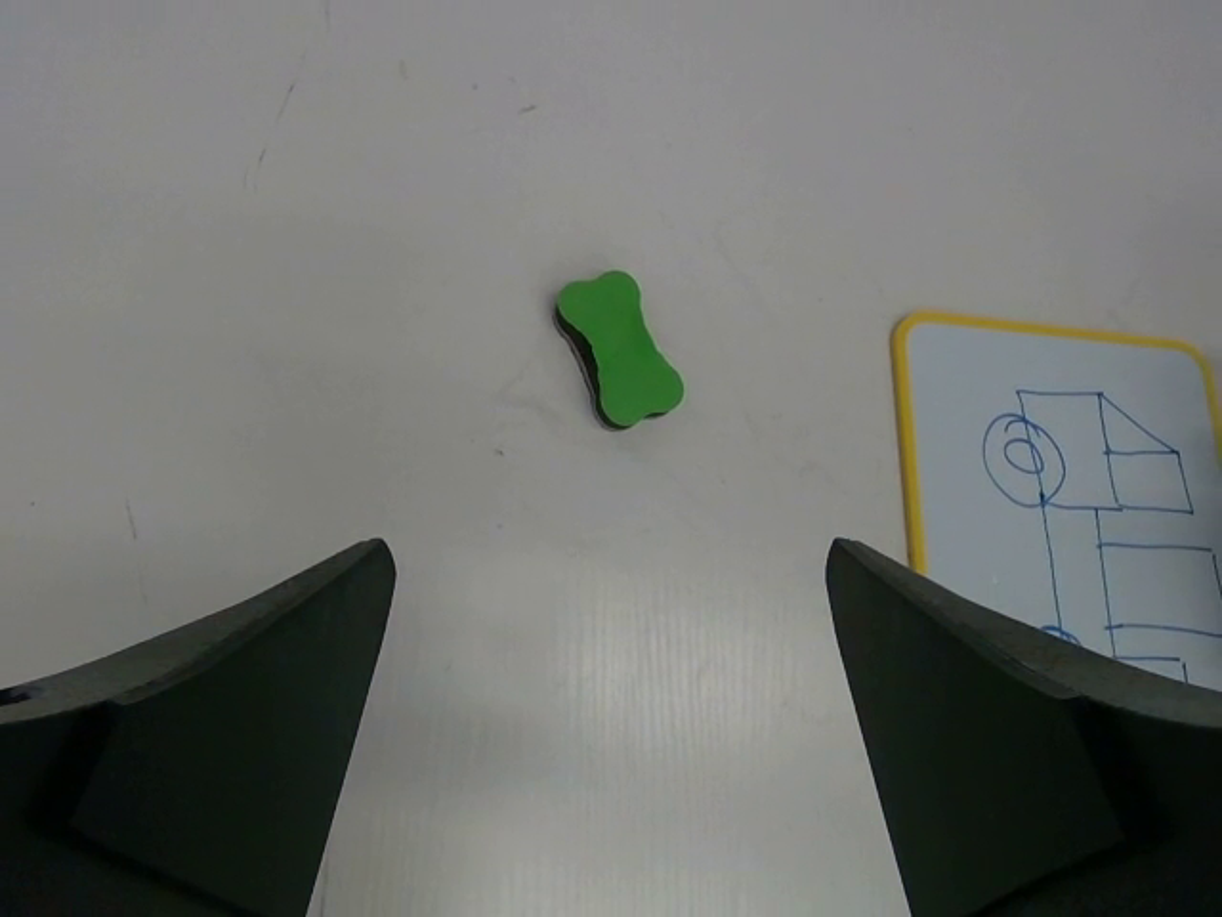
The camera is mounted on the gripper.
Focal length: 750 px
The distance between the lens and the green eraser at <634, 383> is 13.7 in.
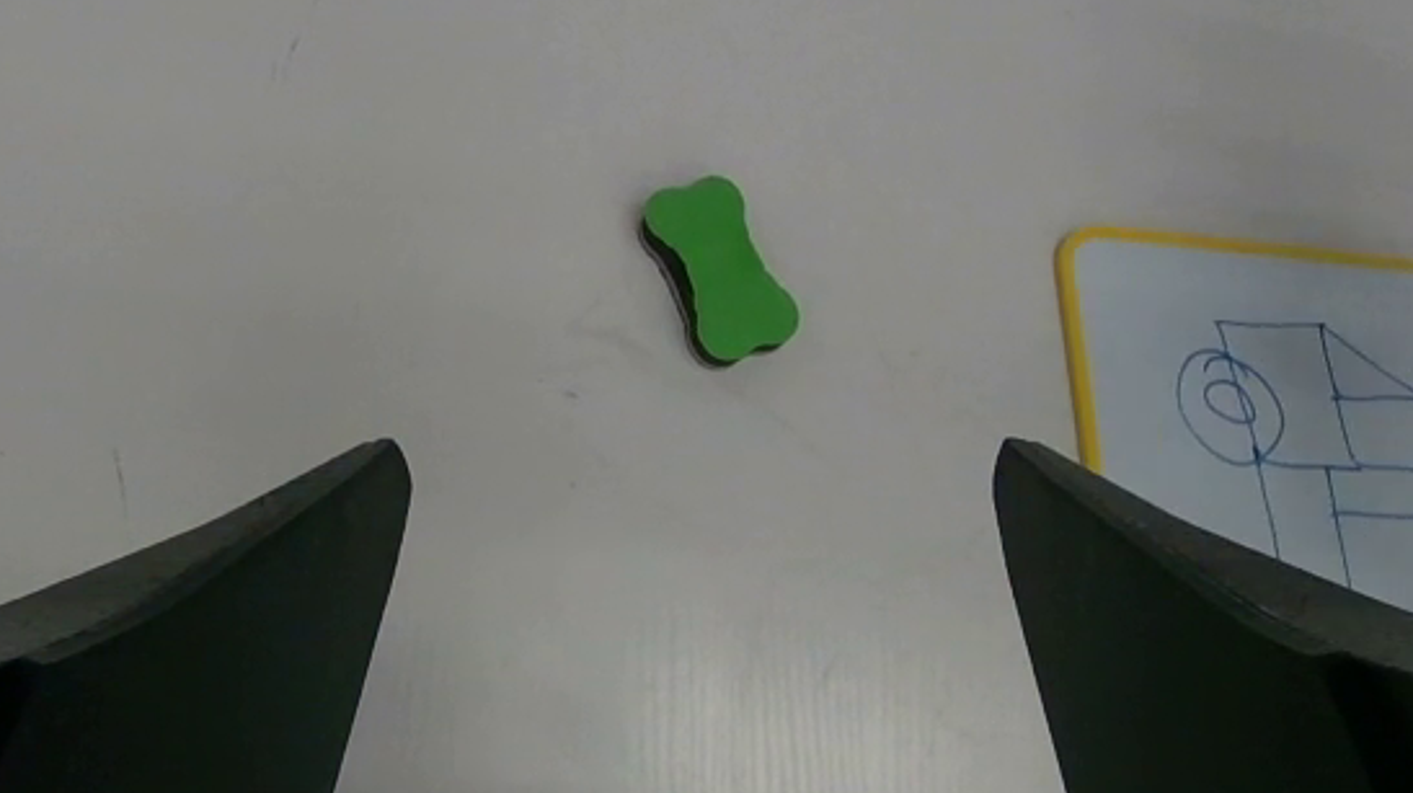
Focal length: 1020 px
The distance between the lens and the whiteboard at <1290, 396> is 17.1 in.
